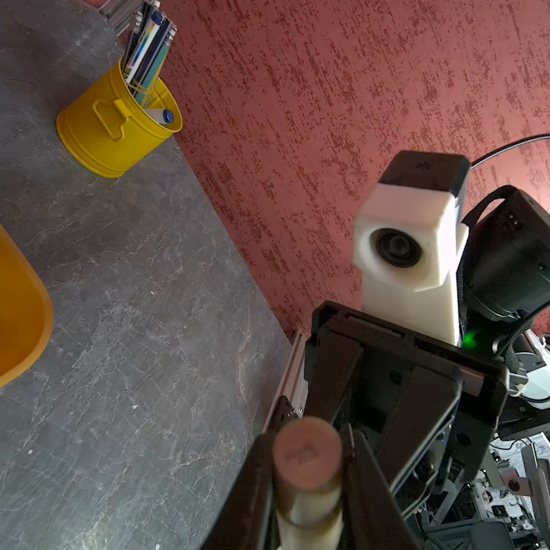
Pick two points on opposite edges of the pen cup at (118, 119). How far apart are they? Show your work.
True size ~ 14.6 cm
Endpoints: (73, 155), (164, 84)
Size in pixels = sqrt((164 - 73)**2 + (155 - 84)**2) = 115 px
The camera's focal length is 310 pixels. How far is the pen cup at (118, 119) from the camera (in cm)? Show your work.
Depth = focal length * true size / size in pixels = 310 * 14.6 / 115 = 39.4 cm
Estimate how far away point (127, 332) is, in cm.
36.2
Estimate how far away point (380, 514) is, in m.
0.06
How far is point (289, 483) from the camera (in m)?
0.08
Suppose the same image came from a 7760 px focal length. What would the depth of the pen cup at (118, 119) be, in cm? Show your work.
Depth = focal length * true size / size in pixels = 7760 * 14.6 / 115 = 985.2 cm
